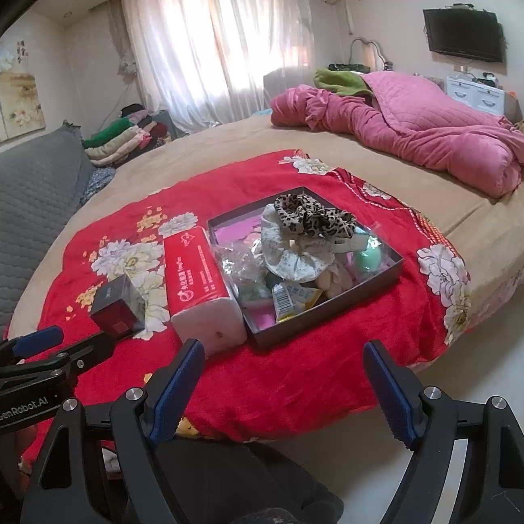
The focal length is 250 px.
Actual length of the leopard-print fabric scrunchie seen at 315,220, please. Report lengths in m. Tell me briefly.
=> Best guess, 0.098 m.
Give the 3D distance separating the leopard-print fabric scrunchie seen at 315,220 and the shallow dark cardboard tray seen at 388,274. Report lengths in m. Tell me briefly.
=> Estimated: 0.129 m.
